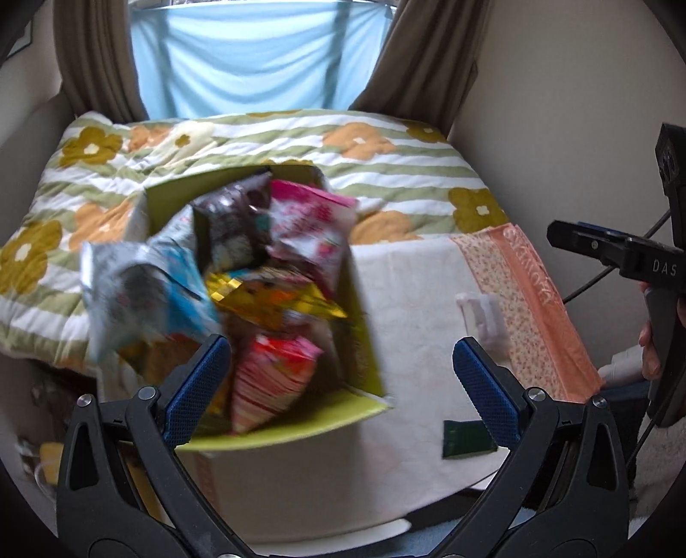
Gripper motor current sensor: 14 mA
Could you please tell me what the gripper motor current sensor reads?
The gripper motor current sensor reads 14 mA.
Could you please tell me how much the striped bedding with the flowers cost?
Sorry, the photo can't tell me its price.
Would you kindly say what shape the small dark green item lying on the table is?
It is roughly rectangular.
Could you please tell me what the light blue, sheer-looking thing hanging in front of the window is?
It looks like a curtain or a piece of cloth covering the window.
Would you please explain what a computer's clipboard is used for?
It temporarily holds copied or cut data so that it can be pasted elsewhere.
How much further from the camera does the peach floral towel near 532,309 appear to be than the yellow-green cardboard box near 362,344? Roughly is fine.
18 cm
